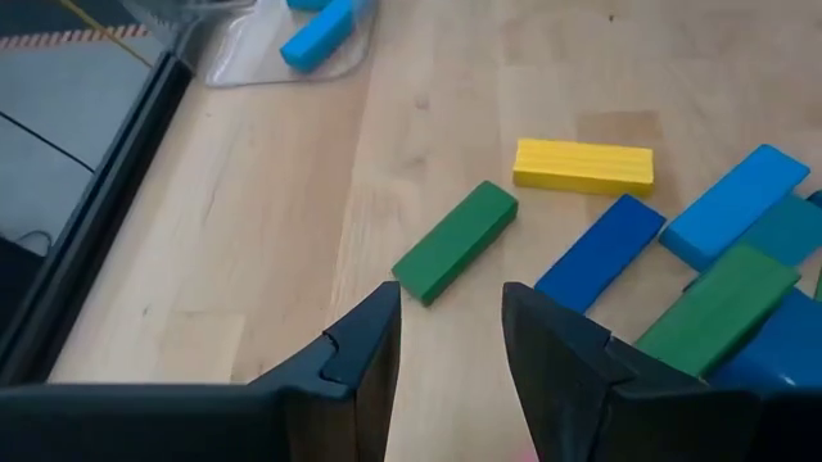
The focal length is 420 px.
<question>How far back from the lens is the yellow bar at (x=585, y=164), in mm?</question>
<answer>226 mm</answer>
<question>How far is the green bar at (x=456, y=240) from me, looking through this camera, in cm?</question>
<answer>21.7 cm</answer>
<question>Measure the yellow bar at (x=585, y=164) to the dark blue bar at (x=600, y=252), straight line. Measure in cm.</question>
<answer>5.2 cm</answer>
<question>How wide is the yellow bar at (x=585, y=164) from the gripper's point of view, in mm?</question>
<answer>28 mm</answer>
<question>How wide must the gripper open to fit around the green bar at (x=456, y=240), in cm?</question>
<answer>2.7 cm</answer>
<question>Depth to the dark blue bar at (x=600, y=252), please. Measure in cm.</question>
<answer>20.3 cm</answer>
